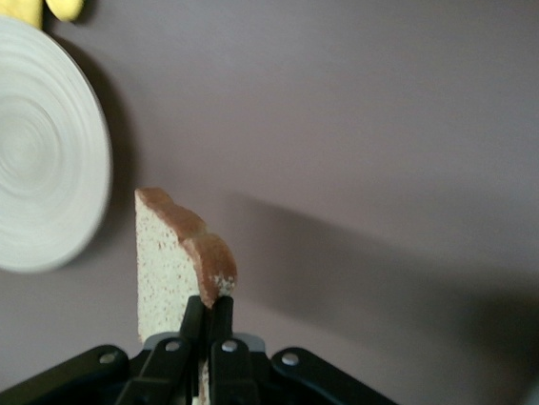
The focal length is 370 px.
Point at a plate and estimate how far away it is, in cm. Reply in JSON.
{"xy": [21, 153], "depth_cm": 45.0}
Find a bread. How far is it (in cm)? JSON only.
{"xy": [184, 261], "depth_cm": 16.5}
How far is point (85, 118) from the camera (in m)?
0.406
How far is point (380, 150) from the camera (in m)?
0.348
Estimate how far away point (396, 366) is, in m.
0.386
